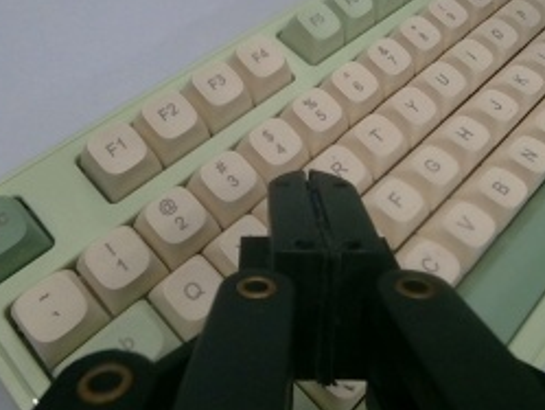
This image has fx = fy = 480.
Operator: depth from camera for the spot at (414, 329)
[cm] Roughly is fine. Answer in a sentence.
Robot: The spot at (414, 329) is at a depth of 6 centimetres.
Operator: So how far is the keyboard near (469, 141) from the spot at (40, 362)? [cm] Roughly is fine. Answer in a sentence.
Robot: In the real scene, the keyboard near (469, 141) and the spot at (40, 362) are separated by 14 centimetres, point to point.
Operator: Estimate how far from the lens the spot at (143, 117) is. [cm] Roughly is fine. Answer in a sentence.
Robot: Seen from the camera, the spot at (143, 117) lies at a depth of 14 centimetres.
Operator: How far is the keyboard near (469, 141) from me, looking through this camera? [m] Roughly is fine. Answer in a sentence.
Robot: The keyboard near (469, 141) sits 0.16 metres from the camera.
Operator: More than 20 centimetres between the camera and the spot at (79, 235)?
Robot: no
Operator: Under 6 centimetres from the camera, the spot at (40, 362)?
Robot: no
